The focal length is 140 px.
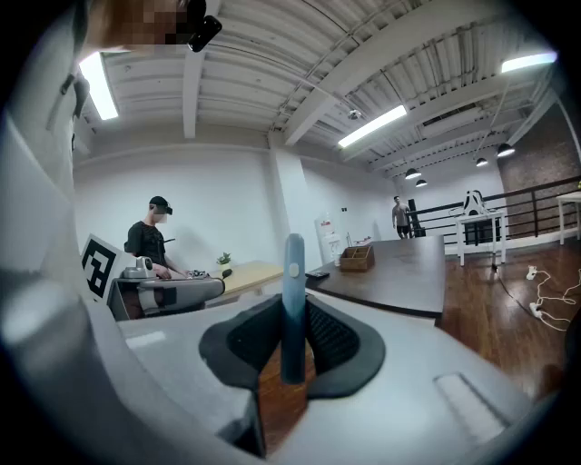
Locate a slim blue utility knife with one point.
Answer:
[292,300]

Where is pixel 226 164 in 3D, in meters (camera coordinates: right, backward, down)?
(-0.985, -1.823, -0.961)

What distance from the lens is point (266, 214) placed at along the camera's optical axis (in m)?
2.11

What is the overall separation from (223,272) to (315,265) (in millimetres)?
1479

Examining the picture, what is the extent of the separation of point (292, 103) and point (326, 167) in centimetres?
161.6

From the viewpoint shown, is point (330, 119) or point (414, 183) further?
point (414, 183)

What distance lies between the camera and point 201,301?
0.13 meters

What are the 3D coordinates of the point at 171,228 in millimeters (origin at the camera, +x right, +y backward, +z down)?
(-1516, -1386, -10)

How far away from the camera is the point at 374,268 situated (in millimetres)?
730

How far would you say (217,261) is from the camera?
165.2cm

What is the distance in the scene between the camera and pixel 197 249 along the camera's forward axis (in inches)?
60.86

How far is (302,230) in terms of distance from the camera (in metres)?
2.18

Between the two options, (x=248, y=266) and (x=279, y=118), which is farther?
(x=279, y=118)

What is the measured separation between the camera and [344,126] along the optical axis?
226.4cm

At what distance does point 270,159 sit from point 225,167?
770mm

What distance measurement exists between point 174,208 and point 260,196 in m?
1.23

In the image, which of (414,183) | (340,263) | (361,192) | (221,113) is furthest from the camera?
(414,183)

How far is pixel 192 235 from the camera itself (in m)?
1.53

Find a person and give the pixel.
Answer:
[149,240]
